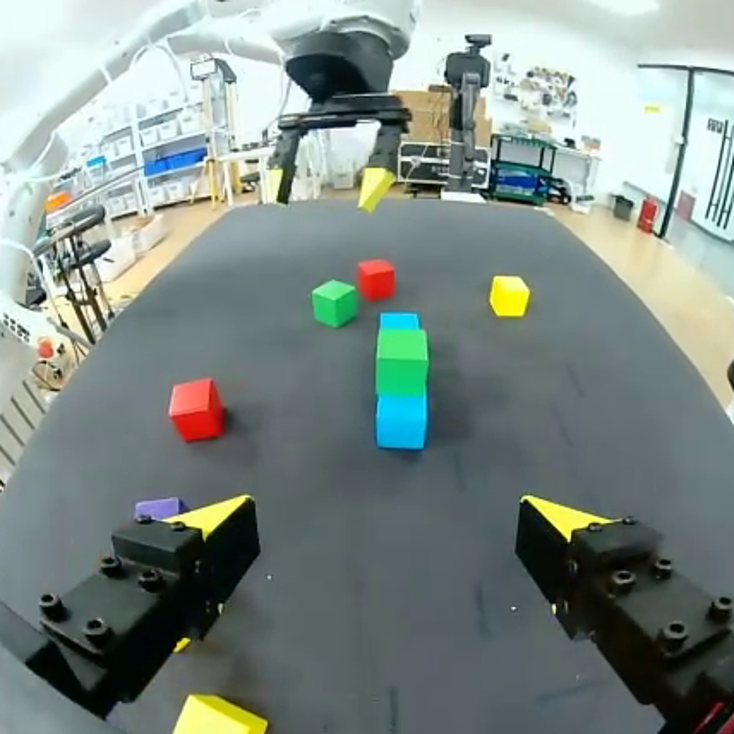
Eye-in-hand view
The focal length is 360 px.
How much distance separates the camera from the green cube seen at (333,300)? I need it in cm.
about 31.2 cm
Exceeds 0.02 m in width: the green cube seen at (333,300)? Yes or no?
yes
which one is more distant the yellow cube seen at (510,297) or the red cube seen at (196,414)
the yellow cube
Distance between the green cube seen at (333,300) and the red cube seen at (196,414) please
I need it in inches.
about 6.1 in
